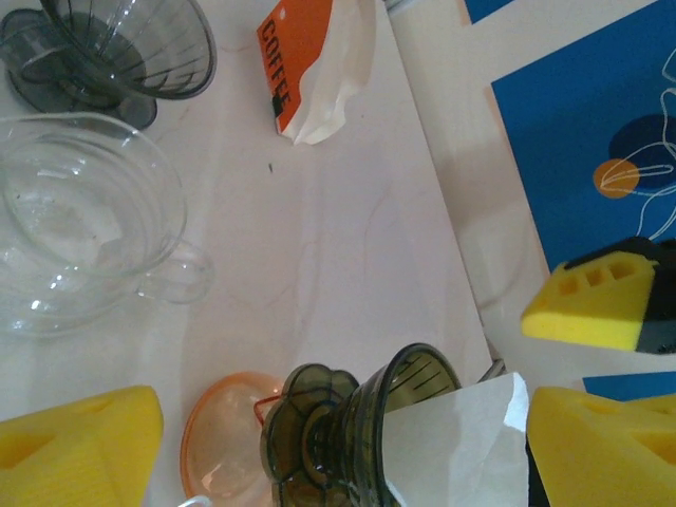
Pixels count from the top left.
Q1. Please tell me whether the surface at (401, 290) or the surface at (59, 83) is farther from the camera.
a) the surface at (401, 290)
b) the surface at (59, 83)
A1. a

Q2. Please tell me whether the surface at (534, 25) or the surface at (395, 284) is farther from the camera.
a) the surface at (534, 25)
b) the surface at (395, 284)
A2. a

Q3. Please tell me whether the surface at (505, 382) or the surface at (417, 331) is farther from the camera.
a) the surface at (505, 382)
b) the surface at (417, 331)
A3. b

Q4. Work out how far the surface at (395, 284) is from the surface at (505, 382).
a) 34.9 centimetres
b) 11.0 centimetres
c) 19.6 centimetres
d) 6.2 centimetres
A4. a

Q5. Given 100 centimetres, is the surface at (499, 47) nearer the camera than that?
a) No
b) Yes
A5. b

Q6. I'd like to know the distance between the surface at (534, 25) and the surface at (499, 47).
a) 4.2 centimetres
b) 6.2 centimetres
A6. b

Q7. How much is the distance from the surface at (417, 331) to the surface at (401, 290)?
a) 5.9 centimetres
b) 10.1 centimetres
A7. a

